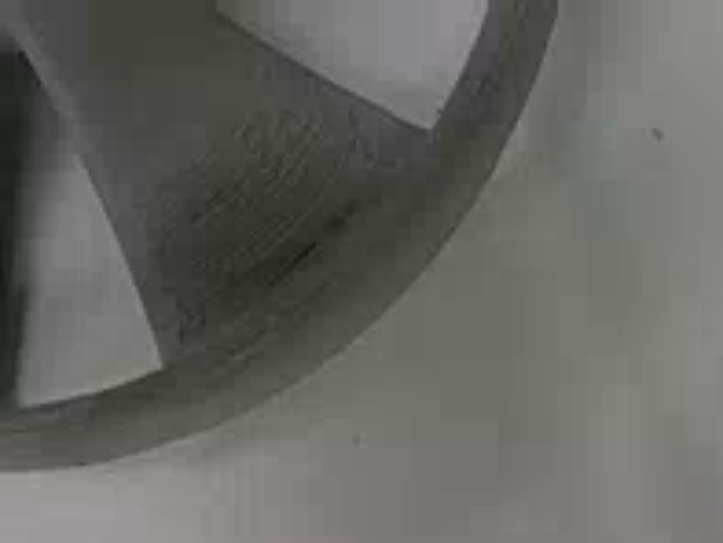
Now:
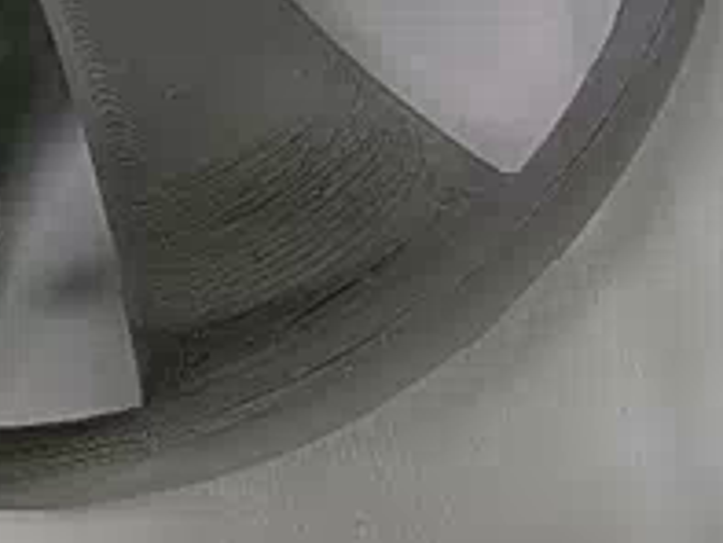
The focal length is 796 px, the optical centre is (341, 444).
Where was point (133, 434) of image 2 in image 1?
[151, 396]
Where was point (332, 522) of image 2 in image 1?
[329, 445]
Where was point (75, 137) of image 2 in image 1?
[66, 160]
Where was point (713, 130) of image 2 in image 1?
[606, 54]
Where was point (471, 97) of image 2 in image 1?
[390, 64]
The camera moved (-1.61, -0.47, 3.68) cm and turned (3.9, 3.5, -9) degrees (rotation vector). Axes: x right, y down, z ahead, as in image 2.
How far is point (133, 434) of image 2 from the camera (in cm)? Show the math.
In image 1: (151, 396)
Lens distortion: small
Corrected for the turn = (151, 396) rotated by (-3.9, -3.5, 9) degrees = (105, 416)
Parallax in x = 105 − 133 = -28 px
Pixels from centre = 105 − 341 = -236 px
Depth = (focal length × move right − pixels from centre × move ahead) ÷ parallax = (796 × (-1.61) − (-236) × 3.68) ÷ (-28) = (-1281.56 − (-868.48)) ÷ (-28) = -413.08 ÷ (-28) = 14.8 cm
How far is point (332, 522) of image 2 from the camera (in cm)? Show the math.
In image 1: (329, 445)
Lens distortion: small
Corrected for the turn = (329, 445) rotated by (-3.9, -3.5, 9) degrees = (276, 493)
Parallax in x = 276 − 332 = -56 px
Pixels from centre = 276 − 341 = -65 px
Depth = (focal length × move right − pixels from centre × move ahead) ÷ parallax = (796 × (-1.61) − (-65) × 3.68) ÷ (-56) = (-1281.56 − (-239.2)) ÷ (-56) = -1042.36 ÷ (-56) = 18.6 cm
